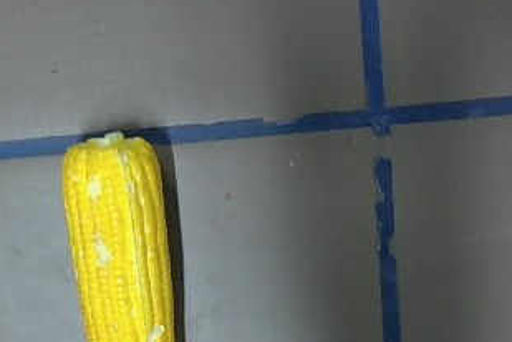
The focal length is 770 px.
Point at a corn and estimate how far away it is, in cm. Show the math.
Position in the image: (111, 176)
Endpoints: (82, 305), (171, 295)
Apparent span = sqrt((171 - 82)^2 + (305 - 295)^2) = 90 px
Real span ≈ 4.5 cm
Depth = focal length * real span / apparent span = 770 * 4.5 / 90 = 38.5 cm
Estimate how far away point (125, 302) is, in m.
0.382
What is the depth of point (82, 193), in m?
0.371
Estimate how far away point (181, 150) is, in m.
0.412
